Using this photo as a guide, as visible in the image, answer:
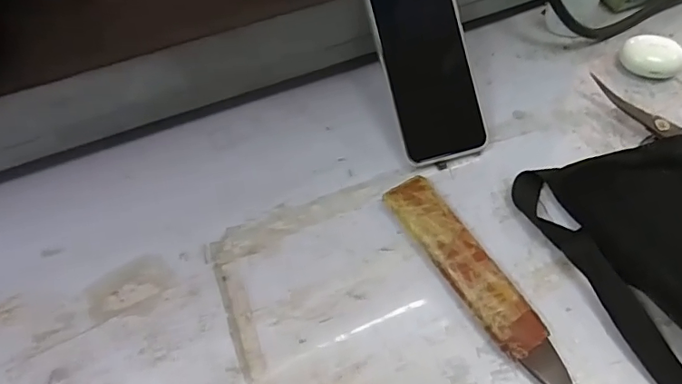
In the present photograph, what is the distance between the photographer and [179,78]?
434mm

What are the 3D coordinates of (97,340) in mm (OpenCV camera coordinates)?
(-168, 104, 394)

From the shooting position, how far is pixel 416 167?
0.431 metres

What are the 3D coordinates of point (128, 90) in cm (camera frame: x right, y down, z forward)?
(-16.6, -8.2, 43.1)

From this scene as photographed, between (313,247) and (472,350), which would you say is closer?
(472,350)

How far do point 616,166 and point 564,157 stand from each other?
7.1cm

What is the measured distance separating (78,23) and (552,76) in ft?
1.375

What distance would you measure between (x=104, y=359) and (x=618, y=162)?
39.1 centimetres

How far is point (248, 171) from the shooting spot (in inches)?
17.88

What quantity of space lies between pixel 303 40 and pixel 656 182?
1.015 ft

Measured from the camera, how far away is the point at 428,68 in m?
0.425

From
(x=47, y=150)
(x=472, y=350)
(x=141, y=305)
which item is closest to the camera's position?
(x=472, y=350)

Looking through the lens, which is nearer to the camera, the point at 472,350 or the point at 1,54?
the point at 472,350

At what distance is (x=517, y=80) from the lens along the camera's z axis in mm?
472

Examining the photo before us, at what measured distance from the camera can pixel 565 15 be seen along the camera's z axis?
18.21 inches

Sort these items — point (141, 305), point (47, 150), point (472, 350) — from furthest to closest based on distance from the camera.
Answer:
point (47, 150) → point (141, 305) → point (472, 350)

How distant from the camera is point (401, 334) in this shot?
362 mm

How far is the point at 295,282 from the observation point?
39.5cm

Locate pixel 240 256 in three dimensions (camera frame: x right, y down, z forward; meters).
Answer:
(-0.075, 0.049, 0.411)

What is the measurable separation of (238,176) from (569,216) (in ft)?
0.913

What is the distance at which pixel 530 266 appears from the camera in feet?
1.228

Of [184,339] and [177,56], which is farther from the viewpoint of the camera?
[177,56]

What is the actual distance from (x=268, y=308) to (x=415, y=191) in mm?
141
